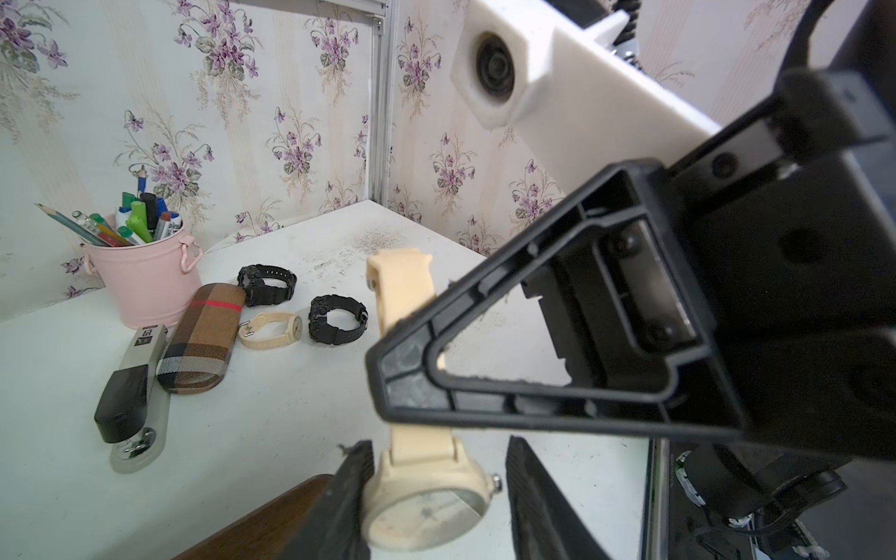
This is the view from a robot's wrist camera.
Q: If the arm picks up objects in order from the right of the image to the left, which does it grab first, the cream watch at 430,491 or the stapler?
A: the cream watch
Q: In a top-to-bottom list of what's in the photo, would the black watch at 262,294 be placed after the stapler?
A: no
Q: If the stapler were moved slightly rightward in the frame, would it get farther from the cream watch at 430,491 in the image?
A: no
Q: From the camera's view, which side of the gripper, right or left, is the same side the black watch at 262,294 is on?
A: left
